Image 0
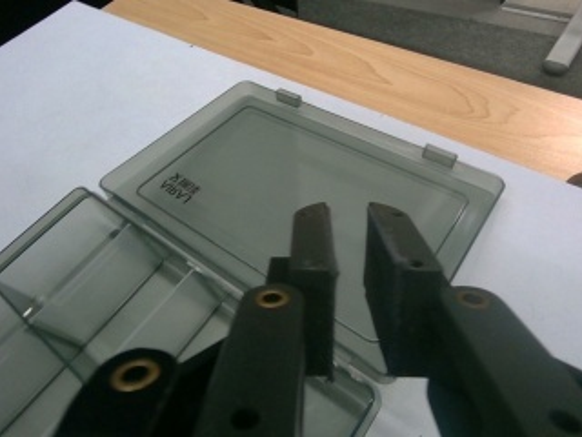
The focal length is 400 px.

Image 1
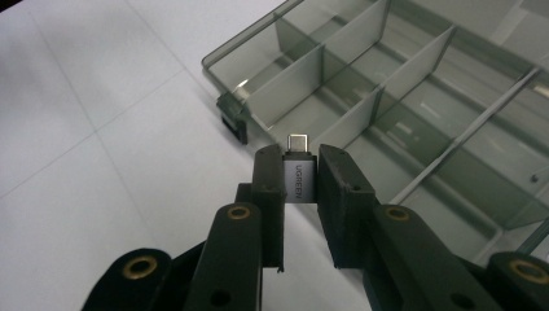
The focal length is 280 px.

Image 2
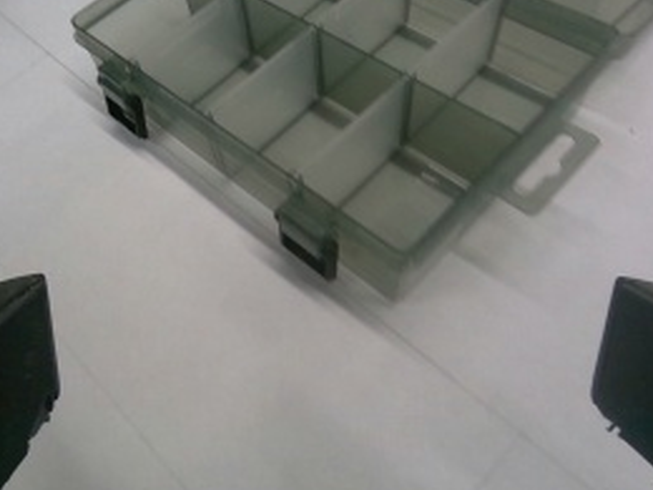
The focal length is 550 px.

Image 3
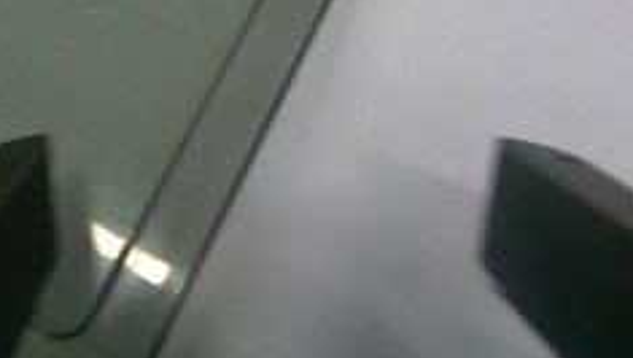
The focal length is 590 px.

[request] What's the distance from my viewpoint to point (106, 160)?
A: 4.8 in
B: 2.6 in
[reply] A
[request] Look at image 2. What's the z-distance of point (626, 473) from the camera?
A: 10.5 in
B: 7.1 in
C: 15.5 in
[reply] B
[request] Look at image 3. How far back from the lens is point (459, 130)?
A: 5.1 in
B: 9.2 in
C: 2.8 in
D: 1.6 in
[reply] A
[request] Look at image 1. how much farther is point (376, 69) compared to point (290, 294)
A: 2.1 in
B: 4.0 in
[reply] A
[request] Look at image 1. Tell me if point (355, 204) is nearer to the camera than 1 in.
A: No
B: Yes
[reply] A
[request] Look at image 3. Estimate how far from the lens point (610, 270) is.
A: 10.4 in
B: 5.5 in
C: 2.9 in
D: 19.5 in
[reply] C
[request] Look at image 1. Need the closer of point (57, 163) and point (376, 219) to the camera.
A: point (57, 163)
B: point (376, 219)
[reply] B
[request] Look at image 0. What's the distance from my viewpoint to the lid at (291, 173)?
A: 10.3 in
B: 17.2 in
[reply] A
